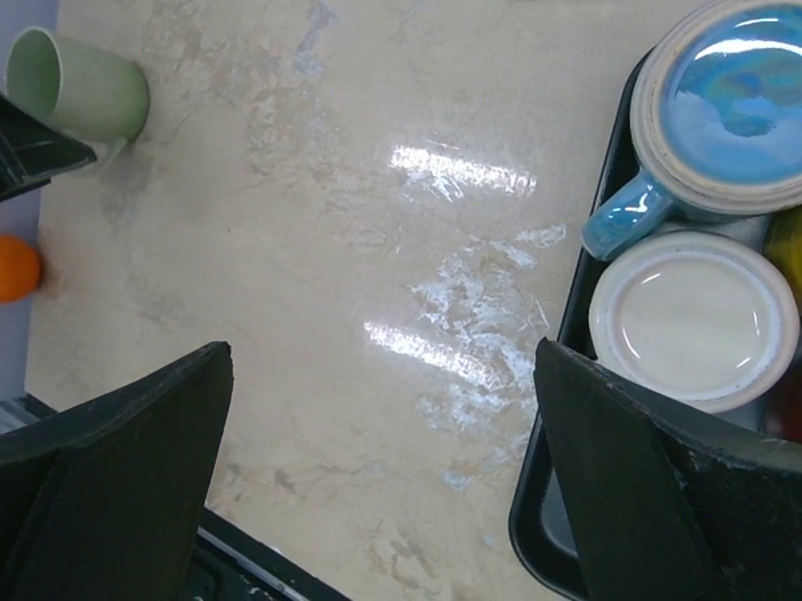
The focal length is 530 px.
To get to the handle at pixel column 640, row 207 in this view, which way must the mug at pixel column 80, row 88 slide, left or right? right
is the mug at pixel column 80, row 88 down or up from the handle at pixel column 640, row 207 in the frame up
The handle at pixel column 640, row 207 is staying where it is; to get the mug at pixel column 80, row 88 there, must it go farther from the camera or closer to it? closer
